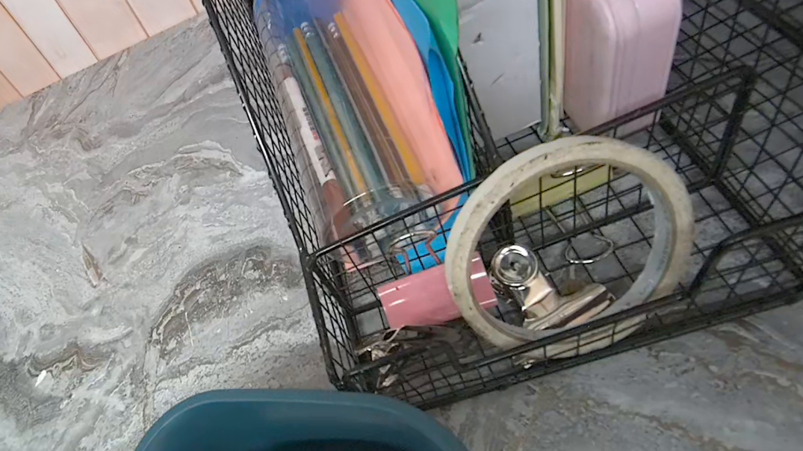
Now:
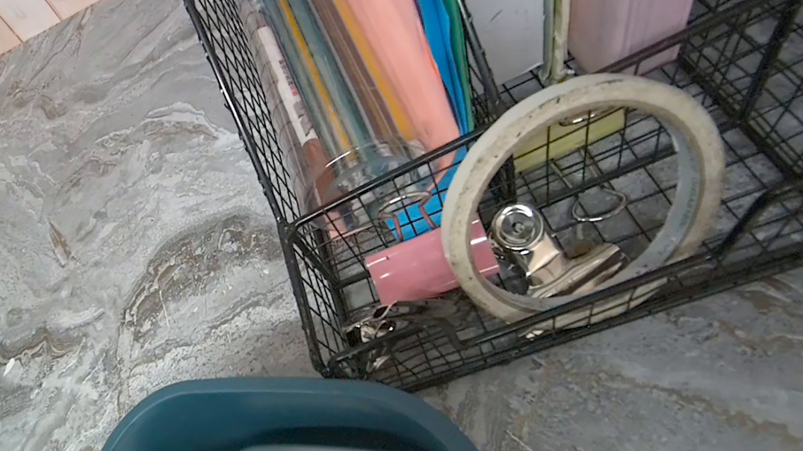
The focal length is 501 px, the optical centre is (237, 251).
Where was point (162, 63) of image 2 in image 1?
[192, 104]
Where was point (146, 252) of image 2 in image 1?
[173, 276]
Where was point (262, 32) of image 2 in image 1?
[288, 82]
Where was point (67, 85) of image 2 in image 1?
[103, 120]
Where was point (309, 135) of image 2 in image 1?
[328, 176]
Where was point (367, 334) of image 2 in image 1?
[378, 356]
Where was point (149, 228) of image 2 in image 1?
[177, 255]
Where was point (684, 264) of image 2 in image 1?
[660, 303]
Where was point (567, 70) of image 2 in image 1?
[562, 128]
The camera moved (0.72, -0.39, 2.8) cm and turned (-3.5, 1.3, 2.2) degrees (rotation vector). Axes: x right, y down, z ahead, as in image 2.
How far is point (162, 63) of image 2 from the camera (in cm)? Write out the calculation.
Match in image 1: (192, 104)
Lens distortion: small, but non-square pixels can throw off triangulation
Depth by eye: about 43.1 cm
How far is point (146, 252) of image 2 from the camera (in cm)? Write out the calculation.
Match in image 1: (173, 276)
Lens distortion: small
With the camera's turn undone = (173, 276) rotated by (3.5, -1.3, -2.2) degrees = (162, 248)
Shift in x = 162 - 146 = 16 px
Pixels from centre = 162 - 237 = -75 px
Depth = (focal length * move right - pixels from centre * move ahead) / shift = (501 * 0.72 - (-75) * 2.8) / 16 = (360.72 - (-210)) / 16 = 570.72 / 16 = 35.7 cm
